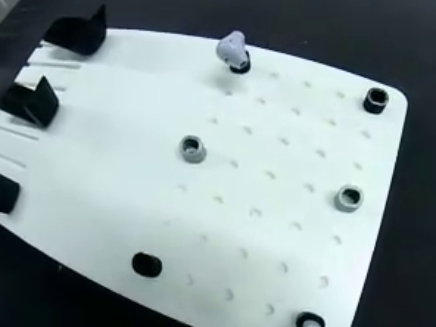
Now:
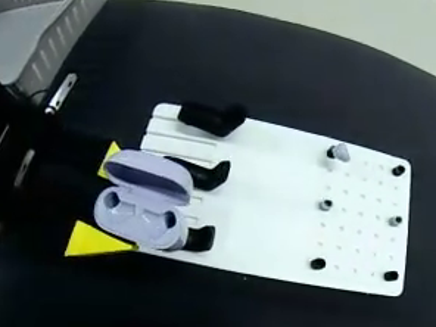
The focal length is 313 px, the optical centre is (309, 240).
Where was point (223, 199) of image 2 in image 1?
[59, 139]
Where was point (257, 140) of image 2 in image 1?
[129, 53]
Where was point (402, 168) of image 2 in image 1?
[384, 98]
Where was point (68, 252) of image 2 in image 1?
moved
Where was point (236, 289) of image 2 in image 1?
[43, 278]
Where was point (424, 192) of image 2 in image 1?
[435, 155]
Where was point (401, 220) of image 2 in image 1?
[359, 197]
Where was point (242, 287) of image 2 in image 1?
[49, 278]
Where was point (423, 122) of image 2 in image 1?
out of view
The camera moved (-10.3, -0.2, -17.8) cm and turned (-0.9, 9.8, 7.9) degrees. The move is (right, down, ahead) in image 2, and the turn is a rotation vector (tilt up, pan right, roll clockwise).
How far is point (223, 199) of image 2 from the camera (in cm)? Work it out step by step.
Same point in image 1: (59, 139)
Lens distortion: too large to triangulate
Depth ≈ 28.7 cm
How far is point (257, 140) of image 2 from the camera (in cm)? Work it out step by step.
Same point in image 1: (129, 53)
Lens distortion: too large to triangulate
Depth ≈ 30.5 cm
